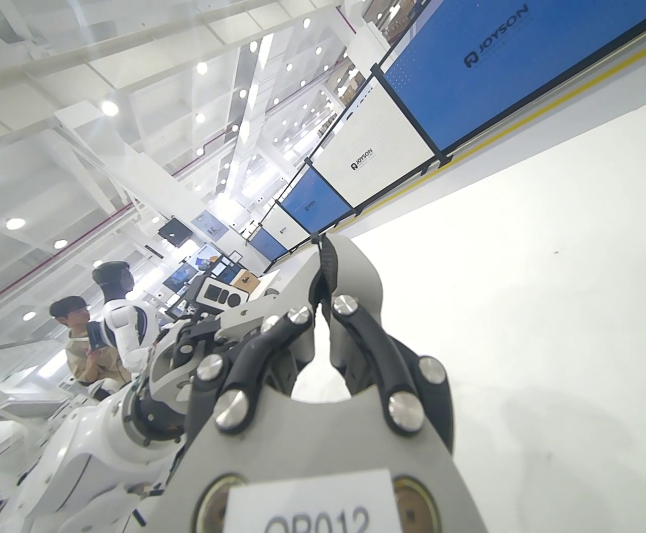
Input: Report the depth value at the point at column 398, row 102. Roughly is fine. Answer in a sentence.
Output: The z-distance from the camera to the point at column 398, row 102 is 213 centimetres.
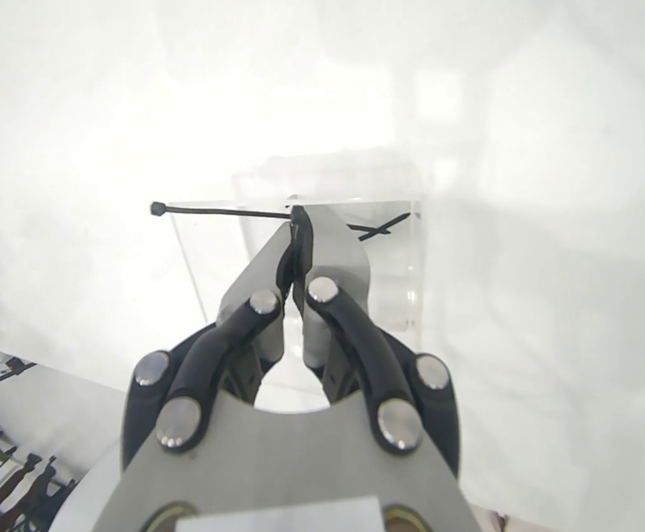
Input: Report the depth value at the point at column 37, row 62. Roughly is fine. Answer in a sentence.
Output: The z-distance from the camera to the point at column 37, row 62 is 13 centimetres.
